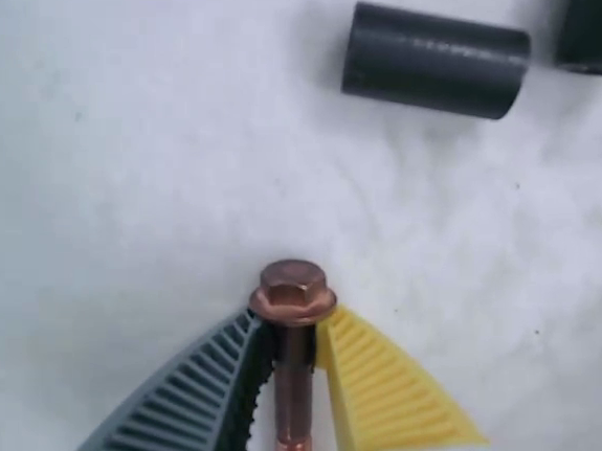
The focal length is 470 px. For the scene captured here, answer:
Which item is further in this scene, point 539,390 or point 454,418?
point 539,390

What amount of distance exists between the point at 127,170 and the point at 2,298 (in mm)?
50

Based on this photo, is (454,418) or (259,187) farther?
(259,187)

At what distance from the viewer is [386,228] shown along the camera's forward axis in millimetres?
117

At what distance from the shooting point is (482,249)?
11.7 centimetres

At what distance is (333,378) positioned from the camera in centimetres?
10.0

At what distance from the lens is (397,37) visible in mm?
92

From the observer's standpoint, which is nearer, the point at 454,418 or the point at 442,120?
the point at 454,418

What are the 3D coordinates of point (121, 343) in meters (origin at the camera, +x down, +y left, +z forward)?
(0.032, 0.048, 0.128)

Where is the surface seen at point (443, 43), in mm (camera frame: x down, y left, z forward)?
(-35, -27, 92)

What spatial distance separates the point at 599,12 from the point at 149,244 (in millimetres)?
111

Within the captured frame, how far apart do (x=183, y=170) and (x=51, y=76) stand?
0.125 ft

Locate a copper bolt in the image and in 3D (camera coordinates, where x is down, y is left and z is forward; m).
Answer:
[293,292], at (0.015, 0.002, 0.108)

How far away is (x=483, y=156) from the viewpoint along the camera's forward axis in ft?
0.369

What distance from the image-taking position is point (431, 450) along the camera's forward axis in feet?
0.249

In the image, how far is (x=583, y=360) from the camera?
0.399ft

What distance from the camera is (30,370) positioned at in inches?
5.15

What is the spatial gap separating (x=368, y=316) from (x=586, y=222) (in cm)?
5.8
